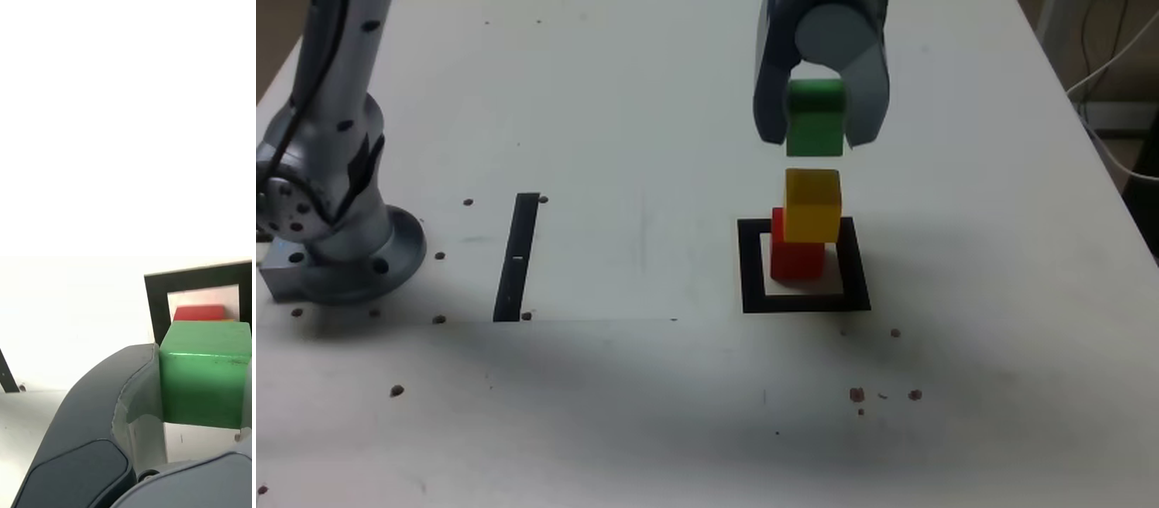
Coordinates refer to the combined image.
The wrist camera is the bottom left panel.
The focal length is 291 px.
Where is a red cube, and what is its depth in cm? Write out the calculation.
Position in the image: (199, 311)
Edge pixels: (175, 312), (223, 312)
Apparent size = 223 − 175 = 48 px
True size ≈ 4.1 cm
Depth = focal length × true size / apparent size = 291 × 4.1 / 48 = 24.9 cm
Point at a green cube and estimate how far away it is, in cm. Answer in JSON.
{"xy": [205, 371], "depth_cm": 12.0}
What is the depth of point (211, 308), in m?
0.250
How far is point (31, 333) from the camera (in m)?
0.295
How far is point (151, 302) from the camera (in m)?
0.261
